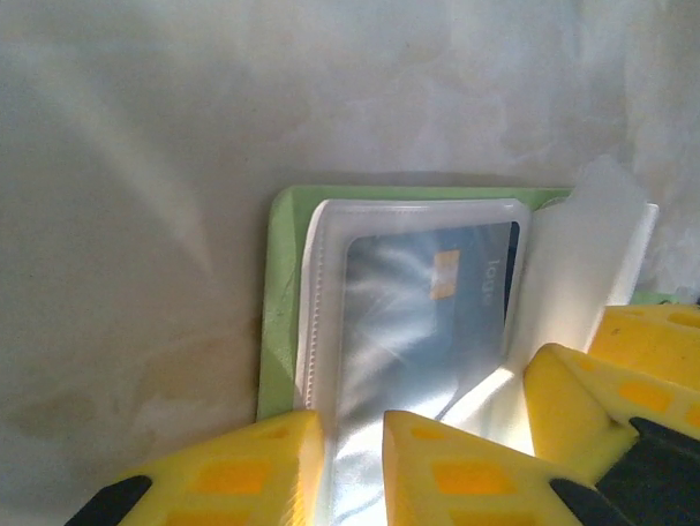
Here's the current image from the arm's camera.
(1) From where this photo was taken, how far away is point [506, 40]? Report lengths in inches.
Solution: Roughly 4.1 inches
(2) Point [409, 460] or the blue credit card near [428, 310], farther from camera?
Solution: The blue credit card near [428, 310]
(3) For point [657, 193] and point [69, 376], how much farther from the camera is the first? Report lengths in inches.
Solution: Roughly 4.5 inches
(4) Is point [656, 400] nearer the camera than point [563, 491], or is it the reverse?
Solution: Point [563, 491]
